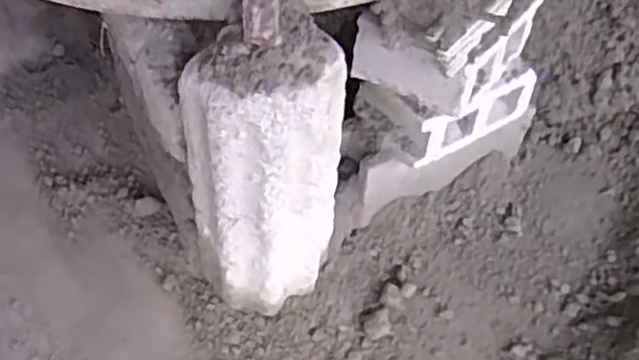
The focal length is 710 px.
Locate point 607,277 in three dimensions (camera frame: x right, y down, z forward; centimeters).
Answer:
(50.8, 17.2, 131.4)

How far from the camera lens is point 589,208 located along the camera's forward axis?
143.7 cm

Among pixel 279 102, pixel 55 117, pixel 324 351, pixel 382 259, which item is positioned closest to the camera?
pixel 279 102

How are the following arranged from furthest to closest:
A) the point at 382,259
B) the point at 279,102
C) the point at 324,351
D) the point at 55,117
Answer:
the point at 55,117
the point at 382,259
the point at 324,351
the point at 279,102

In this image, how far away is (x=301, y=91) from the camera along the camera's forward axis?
0.857 meters

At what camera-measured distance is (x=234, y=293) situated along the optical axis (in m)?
1.148

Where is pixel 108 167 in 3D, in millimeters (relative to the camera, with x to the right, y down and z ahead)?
(-419, -24, 1384)

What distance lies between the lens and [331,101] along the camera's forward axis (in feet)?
3.004

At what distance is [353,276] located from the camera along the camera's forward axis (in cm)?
126.4

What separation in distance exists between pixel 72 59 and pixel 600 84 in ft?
3.712

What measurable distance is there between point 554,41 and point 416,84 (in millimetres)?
559

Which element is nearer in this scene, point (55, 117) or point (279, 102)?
point (279, 102)

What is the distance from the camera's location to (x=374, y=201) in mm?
1286

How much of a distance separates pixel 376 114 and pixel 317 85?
38.8cm

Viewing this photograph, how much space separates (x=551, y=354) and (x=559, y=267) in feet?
0.571

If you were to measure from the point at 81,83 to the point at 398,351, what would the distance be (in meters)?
0.860

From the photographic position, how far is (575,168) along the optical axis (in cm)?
149.6

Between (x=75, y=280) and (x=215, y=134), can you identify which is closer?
(x=215, y=134)

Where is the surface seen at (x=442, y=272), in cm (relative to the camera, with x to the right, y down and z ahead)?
(22.2, 16.6, 131.8)

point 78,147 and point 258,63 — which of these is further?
point 78,147

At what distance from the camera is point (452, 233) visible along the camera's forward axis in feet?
4.471

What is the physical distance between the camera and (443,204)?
4.512 feet

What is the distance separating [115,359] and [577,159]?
993mm
